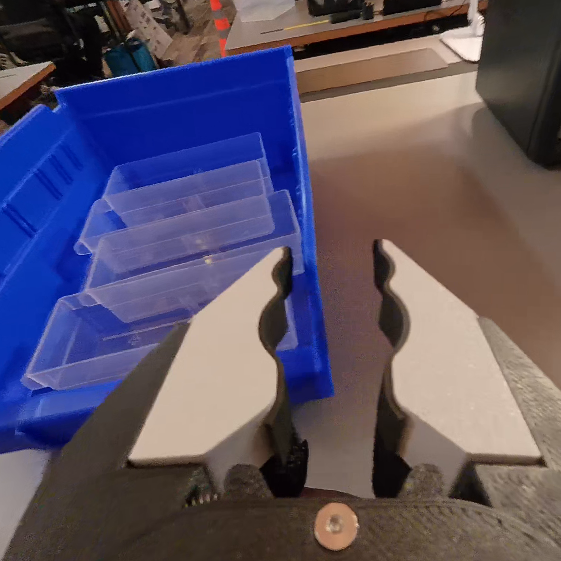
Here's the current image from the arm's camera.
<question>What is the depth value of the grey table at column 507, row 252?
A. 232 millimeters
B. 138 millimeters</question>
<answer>A</answer>
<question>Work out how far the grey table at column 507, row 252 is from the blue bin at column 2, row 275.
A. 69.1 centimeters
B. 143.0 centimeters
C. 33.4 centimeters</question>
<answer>C</answer>
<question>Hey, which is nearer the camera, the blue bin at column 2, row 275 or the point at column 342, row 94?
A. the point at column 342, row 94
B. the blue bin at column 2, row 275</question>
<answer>B</answer>
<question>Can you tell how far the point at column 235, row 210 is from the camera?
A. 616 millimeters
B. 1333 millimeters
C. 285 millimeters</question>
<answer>C</answer>
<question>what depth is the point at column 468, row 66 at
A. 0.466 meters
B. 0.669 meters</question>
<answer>A</answer>
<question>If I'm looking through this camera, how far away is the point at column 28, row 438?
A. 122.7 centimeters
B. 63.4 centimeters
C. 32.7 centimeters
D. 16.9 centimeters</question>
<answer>D</answer>
